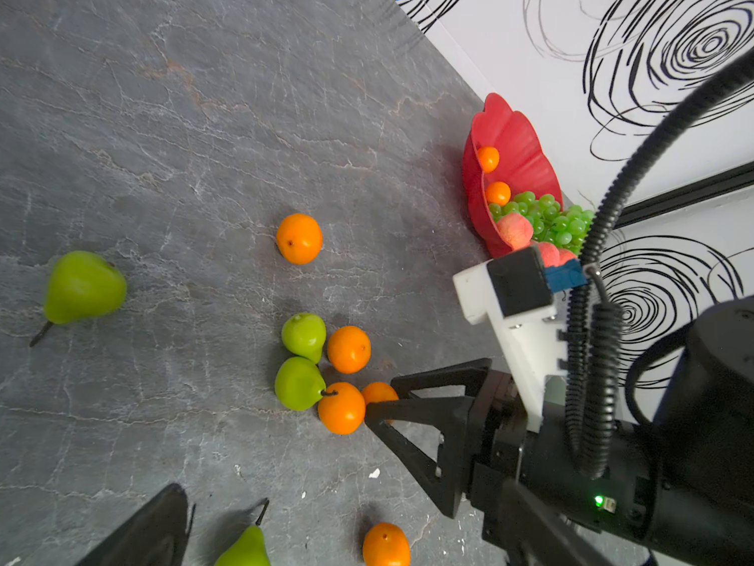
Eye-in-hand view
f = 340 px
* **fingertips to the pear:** 0.14 m.
